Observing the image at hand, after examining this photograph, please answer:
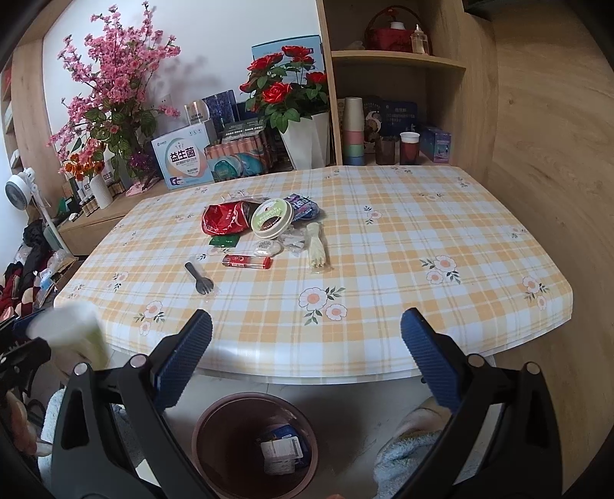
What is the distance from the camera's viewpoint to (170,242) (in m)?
0.482

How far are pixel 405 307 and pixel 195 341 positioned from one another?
264 mm

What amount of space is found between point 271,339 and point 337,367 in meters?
0.086

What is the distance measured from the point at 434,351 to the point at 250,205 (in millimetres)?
436

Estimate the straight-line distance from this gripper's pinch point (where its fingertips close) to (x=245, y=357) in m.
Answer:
0.183

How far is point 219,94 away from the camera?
2.399 ft

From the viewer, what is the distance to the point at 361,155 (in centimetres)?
71.1

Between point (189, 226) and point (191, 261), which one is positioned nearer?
point (191, 261)

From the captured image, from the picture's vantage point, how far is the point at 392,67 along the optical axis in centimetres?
71.0

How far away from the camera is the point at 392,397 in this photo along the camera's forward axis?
57.9cm

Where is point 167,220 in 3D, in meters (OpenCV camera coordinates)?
(-0.389, -0.073, 0.576)

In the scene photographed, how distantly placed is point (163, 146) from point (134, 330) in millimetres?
763

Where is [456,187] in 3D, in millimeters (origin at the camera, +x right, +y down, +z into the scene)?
(393, -154, 523)

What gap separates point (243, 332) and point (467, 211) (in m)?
0.497

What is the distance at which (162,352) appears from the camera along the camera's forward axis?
0.071m

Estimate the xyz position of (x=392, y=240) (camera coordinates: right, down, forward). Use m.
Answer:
(0.147, -0.010, 0.391)

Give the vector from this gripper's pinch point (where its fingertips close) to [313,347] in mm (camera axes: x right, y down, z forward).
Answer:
(6, 82, 130)

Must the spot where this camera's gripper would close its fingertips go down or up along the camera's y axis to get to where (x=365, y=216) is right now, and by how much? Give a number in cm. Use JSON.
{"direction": "up", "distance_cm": 9.5}

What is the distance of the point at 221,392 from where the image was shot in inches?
25.50

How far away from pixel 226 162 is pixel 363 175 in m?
0.442

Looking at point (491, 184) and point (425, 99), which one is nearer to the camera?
point (491, 184)

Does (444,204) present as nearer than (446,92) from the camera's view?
Yes

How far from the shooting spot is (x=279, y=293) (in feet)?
1.089

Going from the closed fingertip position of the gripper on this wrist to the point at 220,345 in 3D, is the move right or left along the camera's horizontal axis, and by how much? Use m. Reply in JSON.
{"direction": "left", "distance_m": 0.113}

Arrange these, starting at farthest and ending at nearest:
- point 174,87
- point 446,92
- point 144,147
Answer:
point 144,147 → point 174,87 → point 446,92

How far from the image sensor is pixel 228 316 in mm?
306

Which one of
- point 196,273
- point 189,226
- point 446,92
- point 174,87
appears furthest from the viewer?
point 174,87
